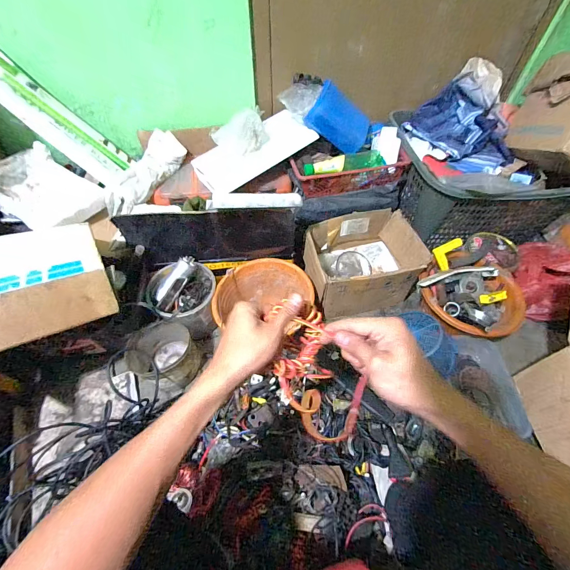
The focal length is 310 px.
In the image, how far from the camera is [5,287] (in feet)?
1.778

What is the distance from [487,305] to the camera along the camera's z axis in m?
0.792

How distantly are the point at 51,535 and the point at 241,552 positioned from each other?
455mm

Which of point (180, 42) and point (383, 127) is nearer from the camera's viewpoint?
point (180, 42)

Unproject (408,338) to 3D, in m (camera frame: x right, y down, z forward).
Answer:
(0.122, 0.052, 0.301)

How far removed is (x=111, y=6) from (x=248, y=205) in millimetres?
536

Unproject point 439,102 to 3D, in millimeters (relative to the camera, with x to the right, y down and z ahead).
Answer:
(497, -587, 947)

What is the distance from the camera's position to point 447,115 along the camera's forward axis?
950mm

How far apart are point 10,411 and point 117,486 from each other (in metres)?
0.634

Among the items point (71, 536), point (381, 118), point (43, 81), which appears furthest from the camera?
point (381, 118)

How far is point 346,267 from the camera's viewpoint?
959 millimetres

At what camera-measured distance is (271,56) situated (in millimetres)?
797

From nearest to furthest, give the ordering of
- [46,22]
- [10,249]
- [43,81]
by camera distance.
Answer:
[10,249], [46,22], [43,81]

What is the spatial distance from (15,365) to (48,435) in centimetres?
19.0

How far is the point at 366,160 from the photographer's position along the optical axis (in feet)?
2.842

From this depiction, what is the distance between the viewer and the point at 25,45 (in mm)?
686

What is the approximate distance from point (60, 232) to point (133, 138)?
441 millimetres

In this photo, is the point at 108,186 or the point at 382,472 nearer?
the point at 382,472

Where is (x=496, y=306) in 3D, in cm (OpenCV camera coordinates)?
(55.3, 5.4, 79.1)

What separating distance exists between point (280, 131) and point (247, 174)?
0.563 ft

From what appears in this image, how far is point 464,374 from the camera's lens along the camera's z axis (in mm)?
811

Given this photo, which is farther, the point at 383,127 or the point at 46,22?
the point at 383,127

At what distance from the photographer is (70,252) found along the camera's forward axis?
601mm
